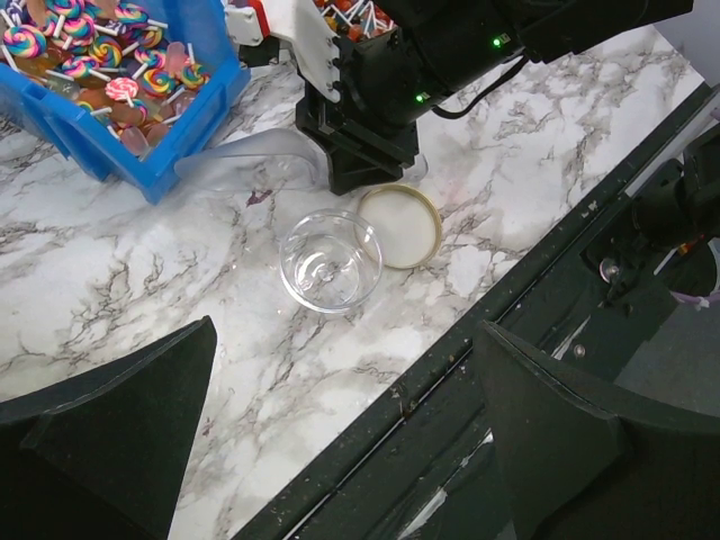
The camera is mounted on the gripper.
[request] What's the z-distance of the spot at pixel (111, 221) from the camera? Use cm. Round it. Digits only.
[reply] 37
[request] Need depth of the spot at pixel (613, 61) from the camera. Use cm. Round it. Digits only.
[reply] 56
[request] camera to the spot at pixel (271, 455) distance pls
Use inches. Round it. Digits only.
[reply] 14
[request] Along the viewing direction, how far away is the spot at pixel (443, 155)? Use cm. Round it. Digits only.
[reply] 46
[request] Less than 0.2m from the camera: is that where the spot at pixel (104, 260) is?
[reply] no
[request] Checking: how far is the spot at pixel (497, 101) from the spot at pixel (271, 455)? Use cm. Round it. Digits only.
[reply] 44
